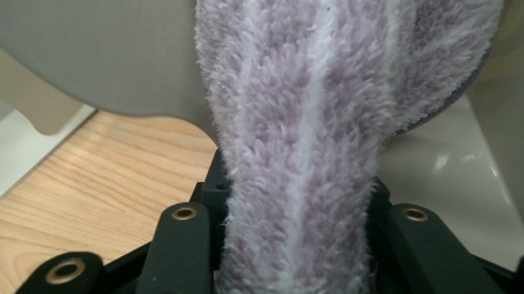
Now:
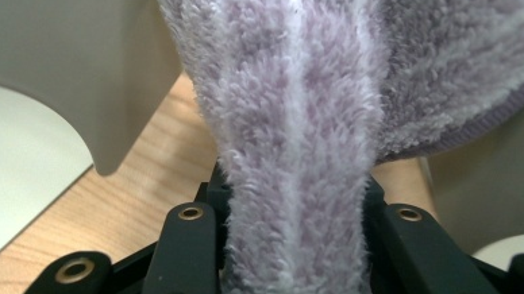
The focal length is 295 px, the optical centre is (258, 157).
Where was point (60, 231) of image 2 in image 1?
[111, 239]
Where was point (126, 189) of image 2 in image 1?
[154, 199]
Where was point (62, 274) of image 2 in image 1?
on the gripper
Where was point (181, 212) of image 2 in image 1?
on the gripper
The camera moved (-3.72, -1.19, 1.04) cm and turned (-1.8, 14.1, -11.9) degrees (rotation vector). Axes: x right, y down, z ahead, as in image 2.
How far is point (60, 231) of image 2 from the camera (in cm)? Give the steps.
Same point in image 1: (111, 239)
Lens distortion: small
Without the rotation = (111, 239) rotated by (1.8, -14.1, 11.9) degrees = (-9, 197)
Disparity in x = -9 - 60 = -69 px
Pixels from centre = -9 - 258 = -267 px
Depth = (focal length * move right - pixels from centre * move ahead) / disparity = (295 * (-3.72) - (-267) * 1.04) / (-69) = (-1097.4 - (-277.68)) / (-69) = -819.72 / (-69) = 11.9 cm
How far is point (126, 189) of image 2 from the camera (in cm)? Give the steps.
Same point in image 1: (154, 199)
Lens distortion: small
Without the rotation = (154, 199) rotated by (1.8, -14.1, 11.9) degrees = (57, 161)
Disparity in x = 57 - 126 = -69 px
Pixels from centre = 57 - 258 = -201 px
Depth = (focal length * move right - pixels from centre * move ahead) / disparity = (295 * (-3.72) - (-201) * 1.04) / (-69) = (-1097.4 - (-209.04)) / (-69) = -888.36 / (-69) = 12.9 cm
